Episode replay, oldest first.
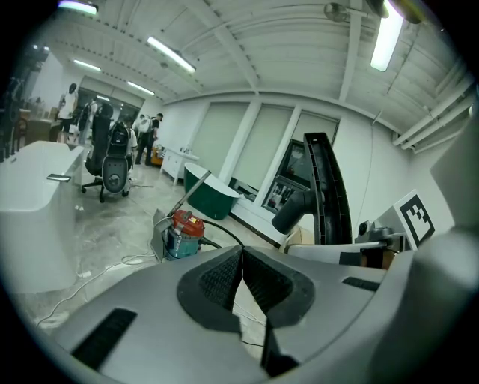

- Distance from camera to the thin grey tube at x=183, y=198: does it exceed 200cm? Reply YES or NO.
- NO
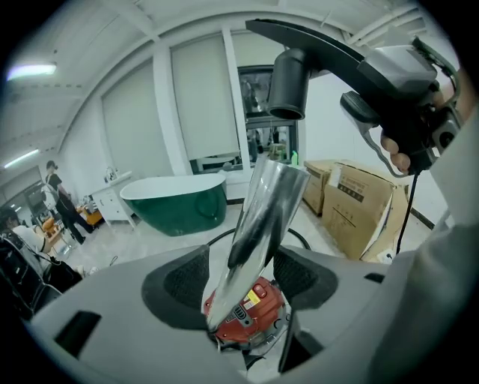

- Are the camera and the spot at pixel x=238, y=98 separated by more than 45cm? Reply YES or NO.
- YES
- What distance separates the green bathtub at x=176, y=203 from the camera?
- 94cm
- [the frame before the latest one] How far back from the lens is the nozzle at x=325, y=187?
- 16cm
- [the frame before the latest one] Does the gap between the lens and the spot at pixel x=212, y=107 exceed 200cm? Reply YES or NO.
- YES
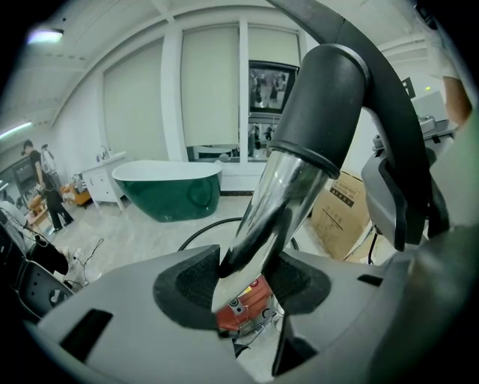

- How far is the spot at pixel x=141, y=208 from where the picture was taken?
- 95cm
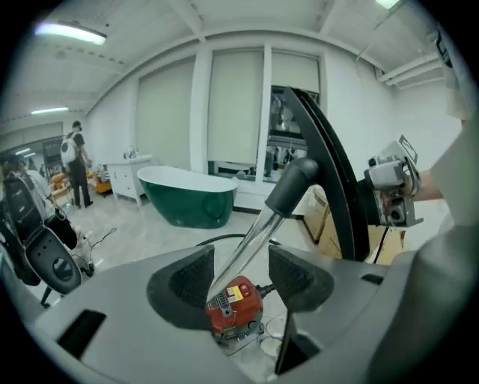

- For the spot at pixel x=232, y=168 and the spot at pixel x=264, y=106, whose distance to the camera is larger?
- the spot at pixel x=232, y=168
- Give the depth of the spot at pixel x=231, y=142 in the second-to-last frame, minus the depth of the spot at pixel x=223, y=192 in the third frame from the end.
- 31cm
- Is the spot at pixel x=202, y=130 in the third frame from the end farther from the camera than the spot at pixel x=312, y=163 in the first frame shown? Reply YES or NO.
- YES
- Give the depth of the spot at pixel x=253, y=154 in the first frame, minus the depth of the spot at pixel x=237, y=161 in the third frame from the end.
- 44cm
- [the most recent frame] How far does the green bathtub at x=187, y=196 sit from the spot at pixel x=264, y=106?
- 137cm
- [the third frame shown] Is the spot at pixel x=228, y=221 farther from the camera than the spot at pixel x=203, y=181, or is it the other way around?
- the spot at pixel x=228, y=221
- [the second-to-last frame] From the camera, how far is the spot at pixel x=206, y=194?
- 112cm
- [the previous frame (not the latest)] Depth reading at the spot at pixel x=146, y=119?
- 119cm
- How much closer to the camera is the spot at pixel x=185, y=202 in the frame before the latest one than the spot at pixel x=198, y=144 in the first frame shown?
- 192cm
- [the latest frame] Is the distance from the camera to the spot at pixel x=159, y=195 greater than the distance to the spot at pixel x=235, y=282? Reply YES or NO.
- YES
